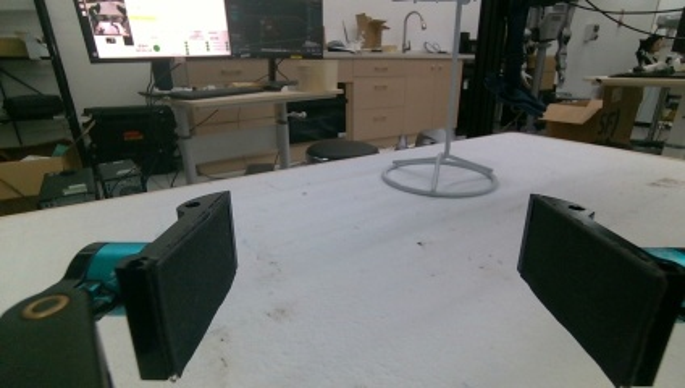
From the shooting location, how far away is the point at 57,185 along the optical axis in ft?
4.355

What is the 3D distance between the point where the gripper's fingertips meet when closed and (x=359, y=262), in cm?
14.9

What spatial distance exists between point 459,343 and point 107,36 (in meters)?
1.687

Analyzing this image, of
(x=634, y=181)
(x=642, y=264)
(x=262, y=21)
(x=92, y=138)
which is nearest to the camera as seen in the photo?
(x=642, y=264)

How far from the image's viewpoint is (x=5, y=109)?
223.9 cm

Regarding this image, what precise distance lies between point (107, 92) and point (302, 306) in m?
3.058

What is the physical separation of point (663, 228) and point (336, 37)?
294.2cm

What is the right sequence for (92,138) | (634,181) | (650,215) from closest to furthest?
(650,215), (634,181), (92,138)

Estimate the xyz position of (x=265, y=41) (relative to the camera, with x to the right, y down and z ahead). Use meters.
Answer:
(-0.412, -0.817, 1.867)

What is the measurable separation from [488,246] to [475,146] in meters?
0.350

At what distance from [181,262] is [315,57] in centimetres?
209.0

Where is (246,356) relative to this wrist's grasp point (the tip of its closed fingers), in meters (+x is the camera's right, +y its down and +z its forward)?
(-0.058, 0.074, 0.062)

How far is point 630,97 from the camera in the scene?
6.057 feet

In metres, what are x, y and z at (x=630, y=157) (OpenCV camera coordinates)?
(0.425, -0.054, 0.513)

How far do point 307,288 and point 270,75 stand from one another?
2020mm

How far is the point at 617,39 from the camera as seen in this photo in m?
3.194

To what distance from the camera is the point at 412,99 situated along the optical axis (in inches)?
115.53

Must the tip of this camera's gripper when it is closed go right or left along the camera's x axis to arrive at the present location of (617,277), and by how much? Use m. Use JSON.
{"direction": "right", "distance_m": 0.041}

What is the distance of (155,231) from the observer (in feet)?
1.003

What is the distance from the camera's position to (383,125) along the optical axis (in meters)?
2.872

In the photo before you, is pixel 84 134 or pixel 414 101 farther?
pixel 414 101

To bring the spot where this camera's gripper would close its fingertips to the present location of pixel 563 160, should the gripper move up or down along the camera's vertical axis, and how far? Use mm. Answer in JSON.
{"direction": "up", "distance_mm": 56}

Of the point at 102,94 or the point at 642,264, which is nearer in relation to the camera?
the point at 642,264

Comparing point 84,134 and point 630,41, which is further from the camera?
point 630,41

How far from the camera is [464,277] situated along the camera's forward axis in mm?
238

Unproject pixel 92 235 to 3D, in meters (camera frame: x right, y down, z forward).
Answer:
(-0.216, 0.035, 0.300)

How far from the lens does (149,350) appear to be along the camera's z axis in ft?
0.202
